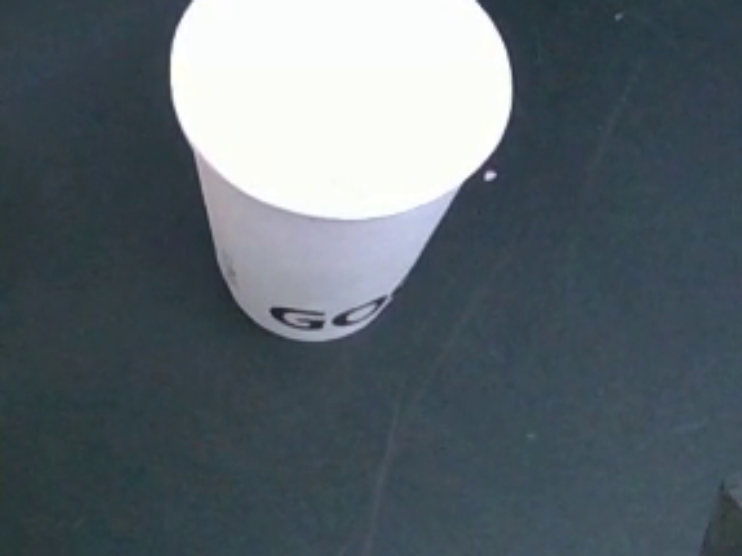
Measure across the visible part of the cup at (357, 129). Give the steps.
Real size: about 8.3 cm
Opposite edges: (198, 176), (511, 85)
Size in the image = sqrt((511 - 198)^2 + (176 - 85)^2) = 326 px
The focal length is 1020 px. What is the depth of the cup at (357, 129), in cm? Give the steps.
Depth = focal length * real size / size in the image = 1020 * 8.3 / 326 = 26.0 cm
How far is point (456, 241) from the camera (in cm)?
36.1
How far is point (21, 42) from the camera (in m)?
0.406
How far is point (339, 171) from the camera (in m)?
0.246
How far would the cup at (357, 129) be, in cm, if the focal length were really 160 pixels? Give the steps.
Depth = focal length * real size / size in the image = 160 * 8.3 / 326 = 4.1 cm
